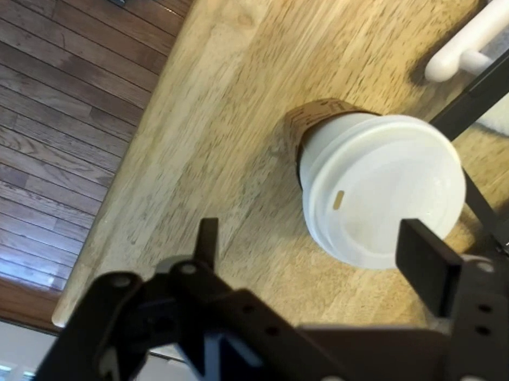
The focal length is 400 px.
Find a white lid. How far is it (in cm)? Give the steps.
Location: (392, 196)
Endpoints: (314, 239), (454, 150)
Size in the image = √((454 − 314)² + (239 − 150)²) = 166 px
True size ≈ 8.3 cm
Distance = focal length × true size ÷ size in the image = 400 × 8.3 ÷ 166 = 20.0 cm
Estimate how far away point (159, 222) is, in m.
0.33
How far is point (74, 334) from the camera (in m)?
0.09
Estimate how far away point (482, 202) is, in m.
0.30
